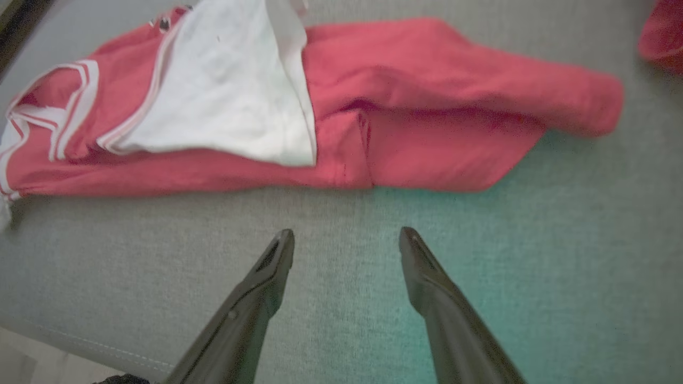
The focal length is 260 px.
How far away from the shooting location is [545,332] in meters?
0.114

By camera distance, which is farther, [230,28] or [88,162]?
[88,162]

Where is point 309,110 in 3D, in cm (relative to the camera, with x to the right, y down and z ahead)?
(-1.6, -5.1, 13.0)

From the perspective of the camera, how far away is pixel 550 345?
112mm

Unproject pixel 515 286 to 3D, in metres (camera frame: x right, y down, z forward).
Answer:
(0.080, 0.034, 0.120)

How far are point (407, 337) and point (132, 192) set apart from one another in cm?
20.2

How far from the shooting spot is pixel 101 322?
191 millimetres

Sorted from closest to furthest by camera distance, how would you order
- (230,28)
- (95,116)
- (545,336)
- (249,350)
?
(249,350) < (545,336) < (230,28) < (95,116)

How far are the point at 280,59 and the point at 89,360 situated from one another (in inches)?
10.63

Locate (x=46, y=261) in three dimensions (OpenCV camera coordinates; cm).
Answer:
(-25.6, 4.1, 21.6)

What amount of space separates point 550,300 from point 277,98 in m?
0.160

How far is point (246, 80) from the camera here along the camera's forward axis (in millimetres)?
139

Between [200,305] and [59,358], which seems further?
[59,358]

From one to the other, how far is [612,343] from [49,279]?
0.380 metres

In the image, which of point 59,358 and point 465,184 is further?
point 59,358

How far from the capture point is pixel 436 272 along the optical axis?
84mm

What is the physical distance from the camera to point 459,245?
0.424 feet

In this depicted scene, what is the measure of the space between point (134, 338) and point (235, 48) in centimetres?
20.4

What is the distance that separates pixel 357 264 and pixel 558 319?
0.308 feet

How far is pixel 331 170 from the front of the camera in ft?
0.430

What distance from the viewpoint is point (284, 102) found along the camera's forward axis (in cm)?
13.1

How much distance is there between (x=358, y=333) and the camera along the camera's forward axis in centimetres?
13.6

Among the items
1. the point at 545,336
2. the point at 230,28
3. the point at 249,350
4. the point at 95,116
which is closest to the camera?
the point at 249,350
